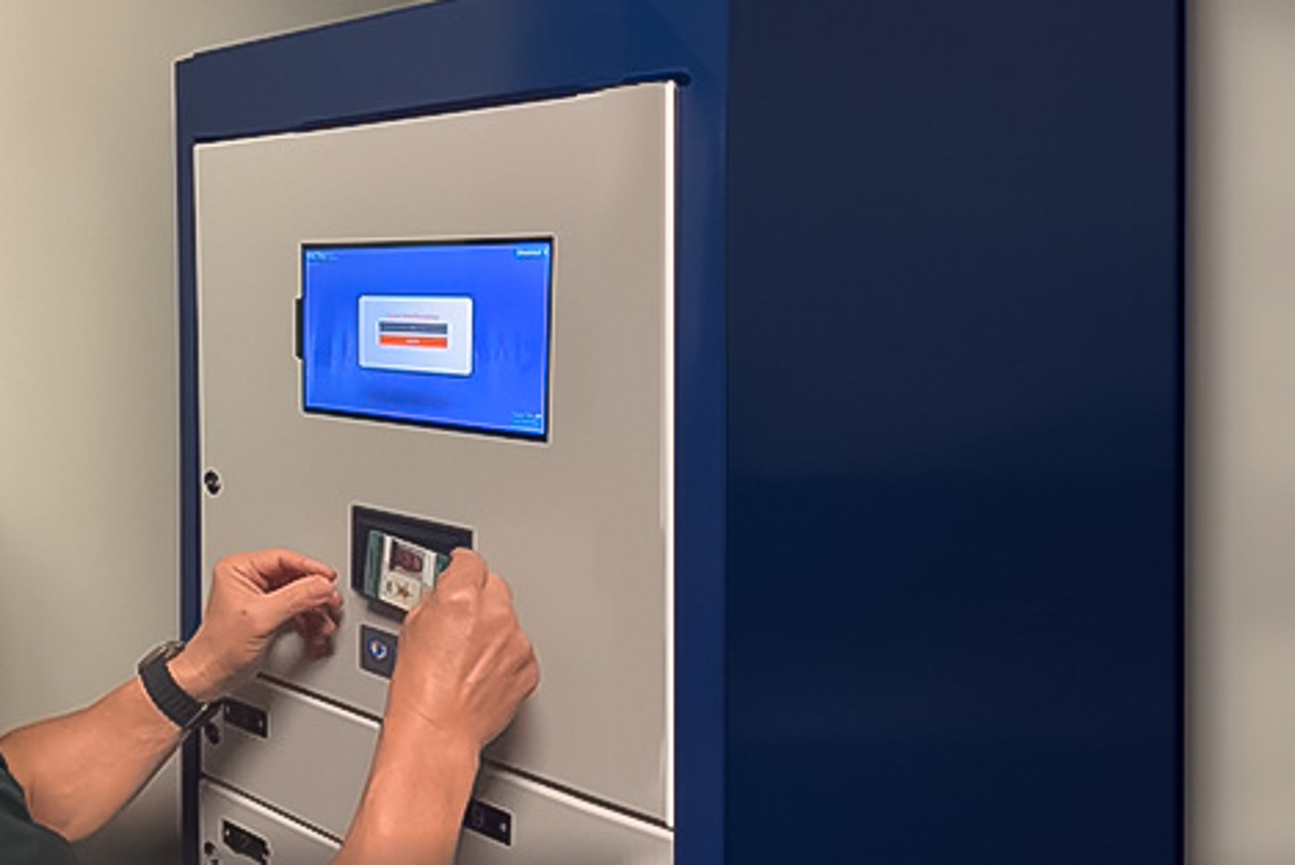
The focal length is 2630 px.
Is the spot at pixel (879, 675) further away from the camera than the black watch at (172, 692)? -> No
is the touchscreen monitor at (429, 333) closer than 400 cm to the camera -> Yes
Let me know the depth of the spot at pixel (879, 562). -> Around 175.7 cm
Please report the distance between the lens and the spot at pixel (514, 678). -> Around 181.2 cm
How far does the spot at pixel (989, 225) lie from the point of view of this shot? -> Around 180.6 cm
